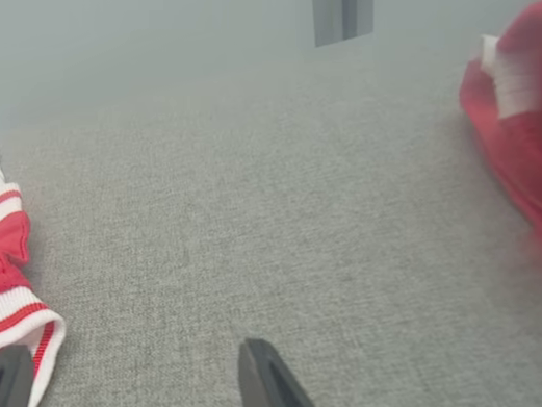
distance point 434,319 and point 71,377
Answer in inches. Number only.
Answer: 3.9
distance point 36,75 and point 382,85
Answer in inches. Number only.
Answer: 17.5
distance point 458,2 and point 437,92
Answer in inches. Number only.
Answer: 17.0
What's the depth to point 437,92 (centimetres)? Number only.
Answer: 24.9
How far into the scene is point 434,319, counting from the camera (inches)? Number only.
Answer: 5.7
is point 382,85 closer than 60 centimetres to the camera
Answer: yes
